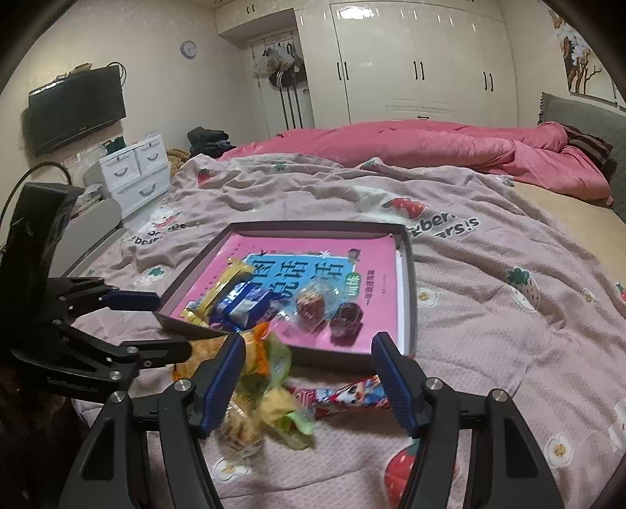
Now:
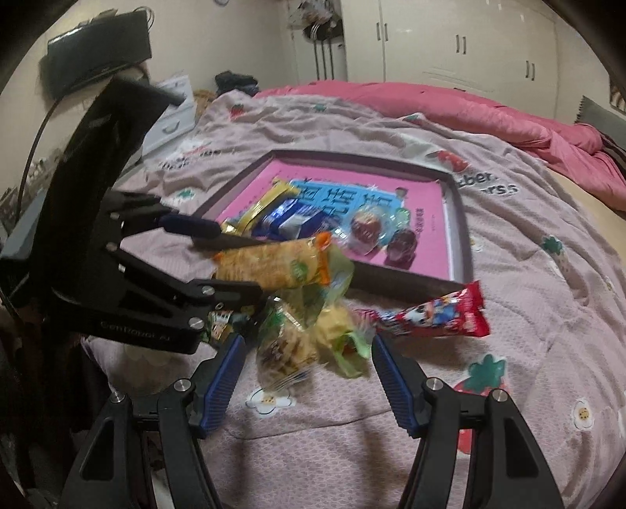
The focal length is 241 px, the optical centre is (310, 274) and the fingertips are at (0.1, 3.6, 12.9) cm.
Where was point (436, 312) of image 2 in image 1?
[366, 392]
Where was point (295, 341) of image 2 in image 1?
[238, 426]
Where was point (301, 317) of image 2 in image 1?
[247, 401]
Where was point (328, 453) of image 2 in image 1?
out of view
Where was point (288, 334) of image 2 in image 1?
[233, 420]
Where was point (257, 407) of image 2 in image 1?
[219, 475]
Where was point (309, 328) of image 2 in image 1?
[253, 412]
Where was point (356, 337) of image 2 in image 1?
[296, 417]
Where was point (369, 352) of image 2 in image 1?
[310, 429]
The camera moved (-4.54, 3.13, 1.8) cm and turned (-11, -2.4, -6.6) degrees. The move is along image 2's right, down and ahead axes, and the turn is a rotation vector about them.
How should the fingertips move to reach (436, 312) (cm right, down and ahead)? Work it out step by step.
Match in image 1: (366, 392)
Lens distortion: too large to triangulate
Depth by eye ≈ 14.2 cm
Right of the camera ≈ 8.3 cm
Down from the camera ≈ 2.5 cm
From the fingertips = (right, down, depth) - fingertips = (8.3, 2.5, 14.2) - (0.1, 3.6, 12.9) = (8.2, -1.1, 1.3) cm
Between the fingers? no
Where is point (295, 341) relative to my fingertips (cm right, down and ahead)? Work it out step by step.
Match in image 1: (238, 426)
Lens distortion: too large to triangulate
Depth by eye ≈ 14.3 cm
Right of the camera = (x - centre x) * depth / focal length = (295 - 310) * 14.3 / 241 = -0.9 cm
Down from the camera = (y - centre y) * depth / focal length = (341 - 274) * 14.3 / 241 = 4.0 cm
From the fingertips = (right, down, depth) - fingertips = (-0.9, 4.0, 14.3) - (0.1, 3.6, 12.9) = (-1.0, 0.4, 1.4) cm
Between the fingers? maybe
